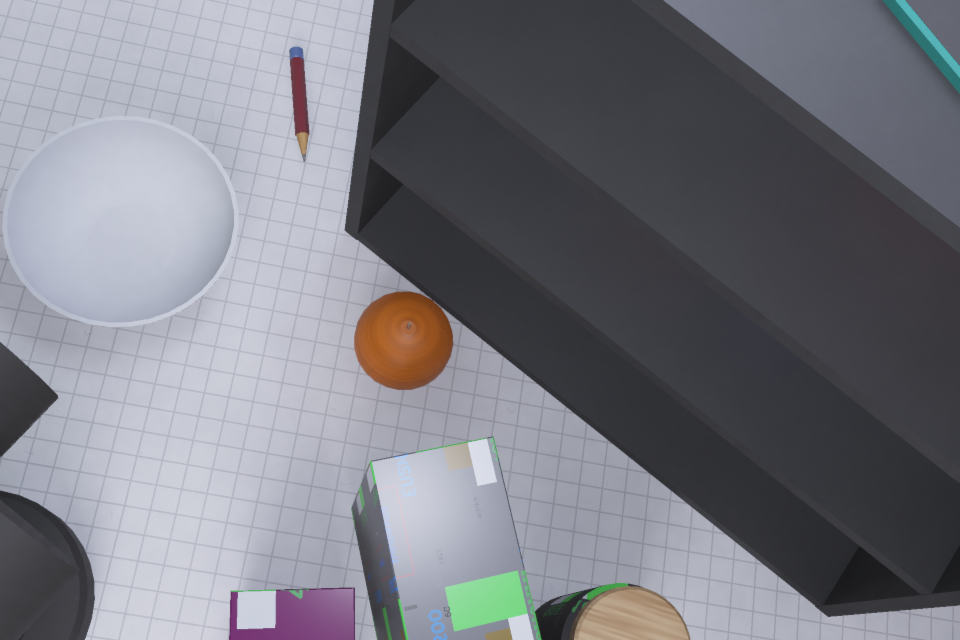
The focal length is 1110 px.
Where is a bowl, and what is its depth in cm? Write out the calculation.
Position in the image: (120, 221)
Endpoints: (120, 116), (120, 327)
Size in pixels = 327 − 116 = 211 px
Real size ≈ 14.7 cm
Distance from the camera = focal length × real size / size in pixels = 1110 × 14.7 / 211 = 77.3 cm
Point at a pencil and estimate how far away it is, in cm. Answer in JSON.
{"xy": [299, 98], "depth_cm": 83.0}
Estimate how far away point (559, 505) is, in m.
0.78
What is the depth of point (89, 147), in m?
0.77
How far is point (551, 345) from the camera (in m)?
0.80
